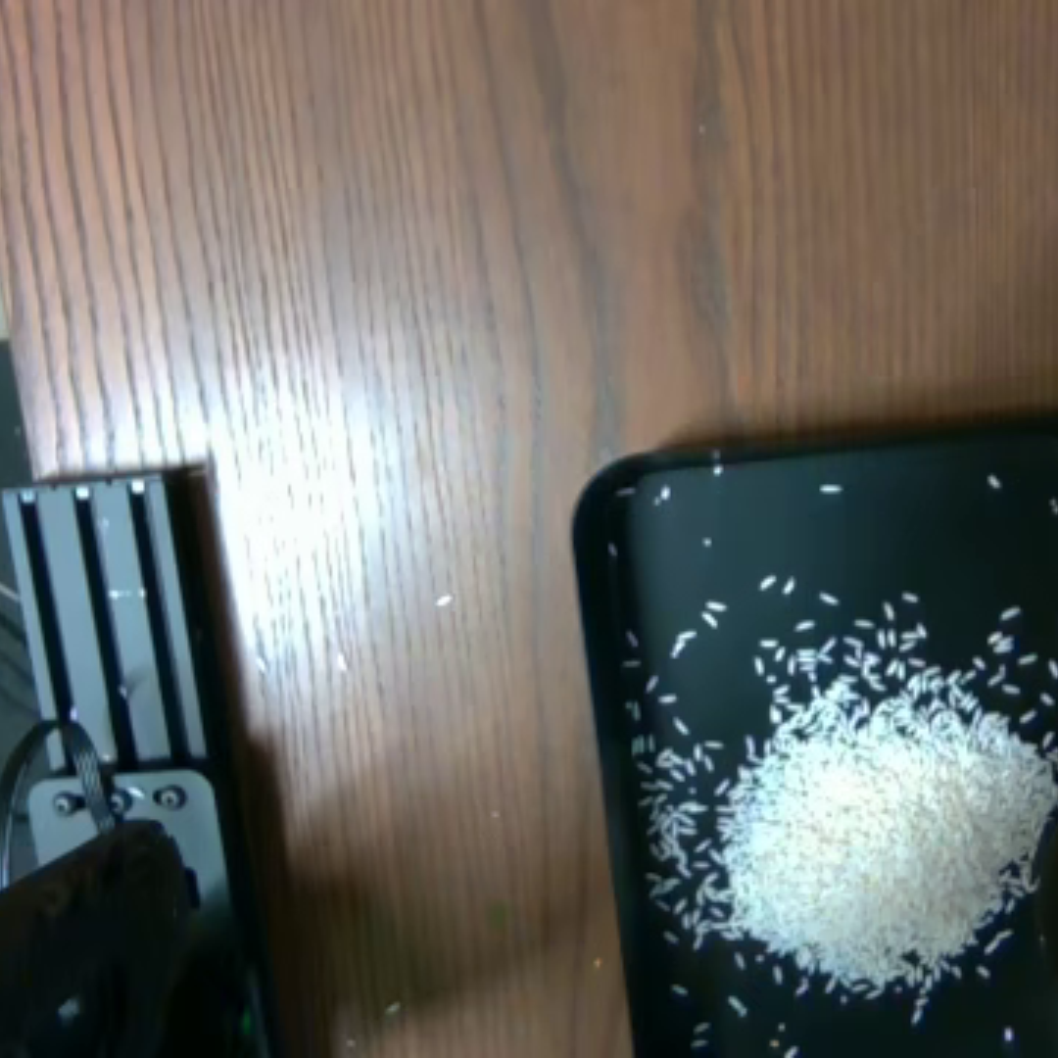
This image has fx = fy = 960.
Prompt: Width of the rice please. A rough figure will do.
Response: Approximately 11 cm

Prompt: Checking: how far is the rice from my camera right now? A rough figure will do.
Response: Approximately 36 cm

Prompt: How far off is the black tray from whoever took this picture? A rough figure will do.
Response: Approximately 35 cm

